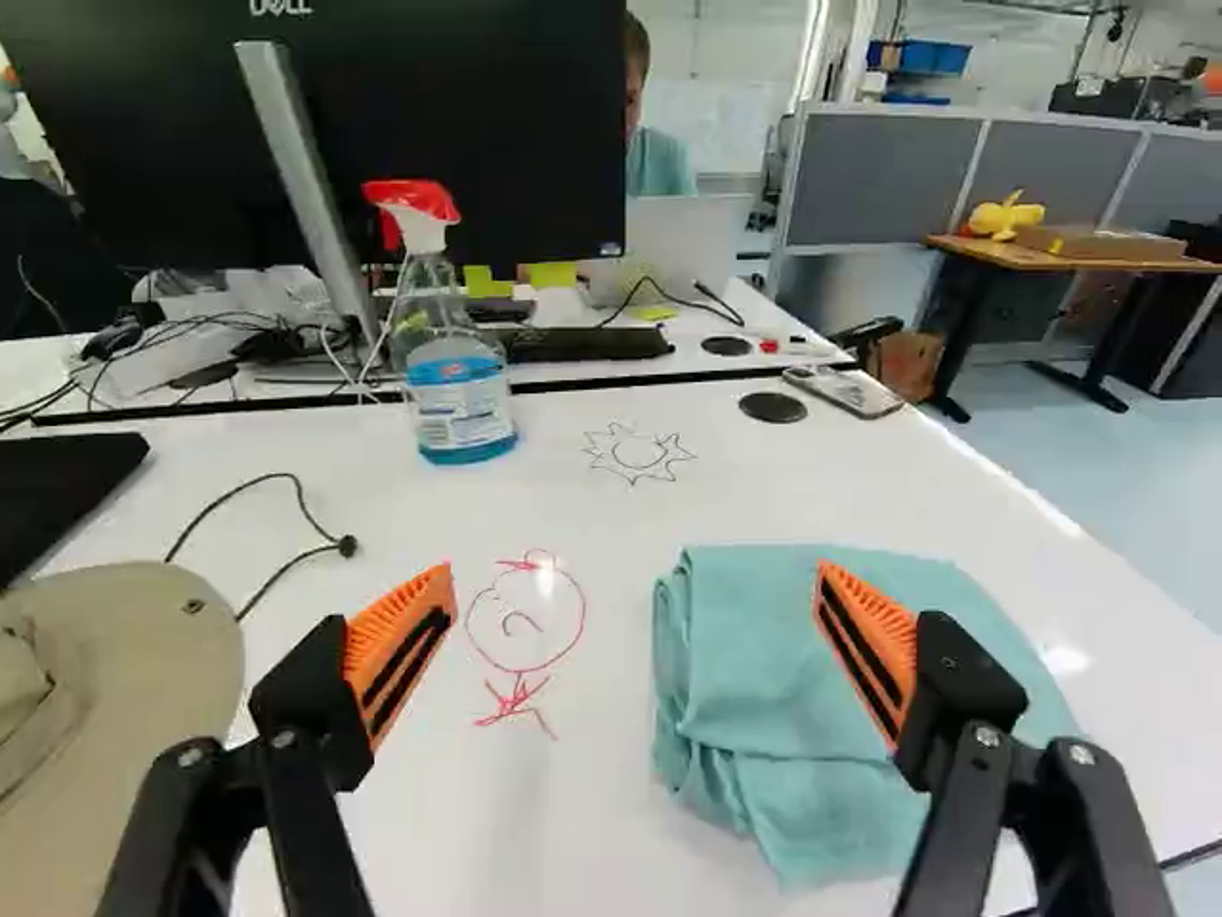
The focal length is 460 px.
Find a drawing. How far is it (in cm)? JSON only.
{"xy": [524, 621], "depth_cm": 33.6}
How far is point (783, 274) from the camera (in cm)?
227.7
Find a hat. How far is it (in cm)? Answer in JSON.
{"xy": [121, 658], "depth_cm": 29.7}
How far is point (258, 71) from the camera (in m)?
0.401
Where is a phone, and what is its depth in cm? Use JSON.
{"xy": [867, 400], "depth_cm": 61.1}
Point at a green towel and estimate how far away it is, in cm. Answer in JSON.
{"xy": [770, 746], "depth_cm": 24.5}
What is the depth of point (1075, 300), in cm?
267.1
